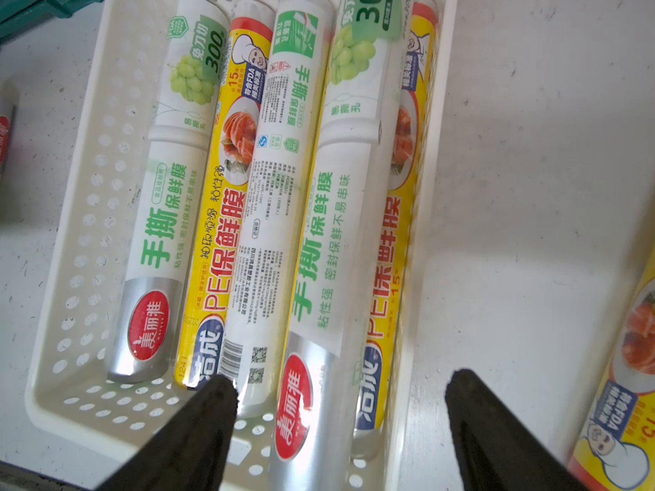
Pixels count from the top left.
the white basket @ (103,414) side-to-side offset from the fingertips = 16.5 cm left
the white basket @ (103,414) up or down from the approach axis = down
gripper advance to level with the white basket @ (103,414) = 6.6 cm
